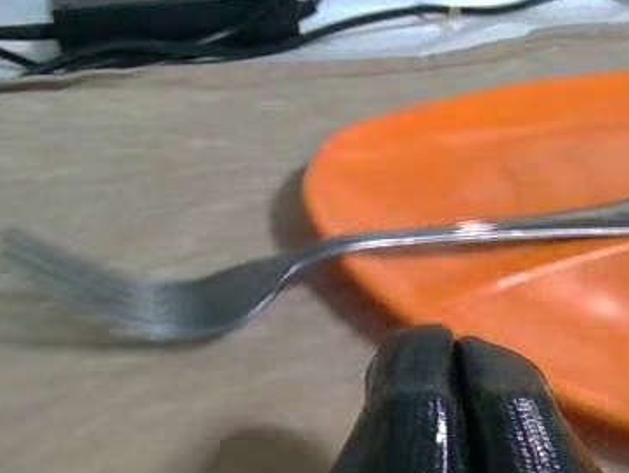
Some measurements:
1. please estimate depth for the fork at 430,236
7.4 in
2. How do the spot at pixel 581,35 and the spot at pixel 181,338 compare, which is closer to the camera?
the spot at pixel 181,338
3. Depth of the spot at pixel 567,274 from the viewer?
7.2 in
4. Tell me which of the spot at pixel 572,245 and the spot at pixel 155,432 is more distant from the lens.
the spot at pixel 572,245
